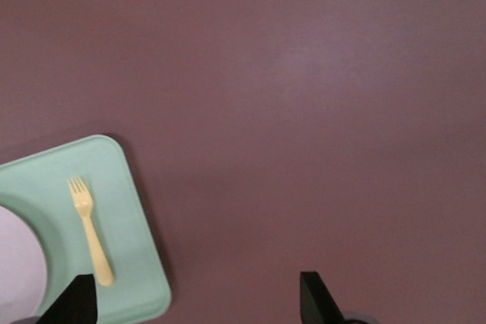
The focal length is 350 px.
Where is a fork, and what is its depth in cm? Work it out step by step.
Pixel: (79, 191)
Edges: (76, 177), (108, 284)
Size in pixels = sqrt((108 - 76)^2 + (284 - 177)^2) = 112 px
Actual size ≈ 15.6 cm
Depth = focal length * actual size / size in pixels = 350 * 15.6 / 112 = 48.8 cm
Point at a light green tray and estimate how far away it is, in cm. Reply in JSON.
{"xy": [29, 186], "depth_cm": 48.2}
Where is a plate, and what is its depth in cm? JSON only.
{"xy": [3, 254], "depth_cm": 48.7}
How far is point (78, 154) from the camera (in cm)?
47.5
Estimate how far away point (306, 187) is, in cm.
47.2
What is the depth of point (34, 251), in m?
0.48
